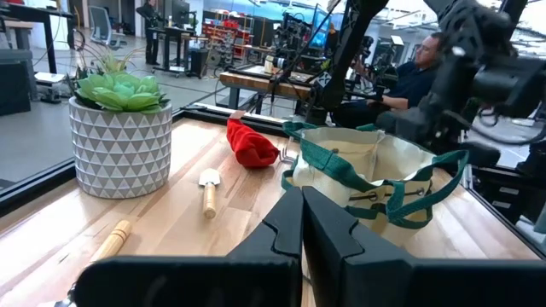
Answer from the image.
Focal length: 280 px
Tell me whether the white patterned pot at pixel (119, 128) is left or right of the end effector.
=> Left, that's it.
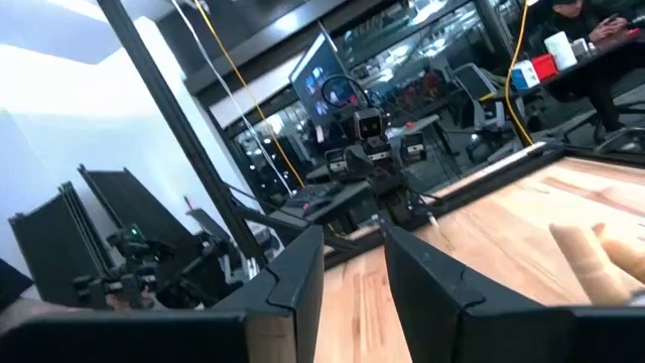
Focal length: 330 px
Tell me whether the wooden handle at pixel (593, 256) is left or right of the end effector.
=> Right, that's it.
